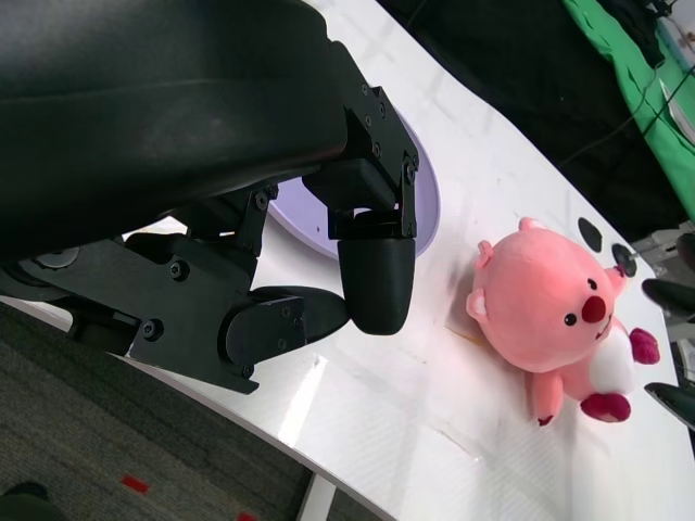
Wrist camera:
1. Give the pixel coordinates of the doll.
[560, 319]
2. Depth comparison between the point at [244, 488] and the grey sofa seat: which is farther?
No grey sofa seat in this image.
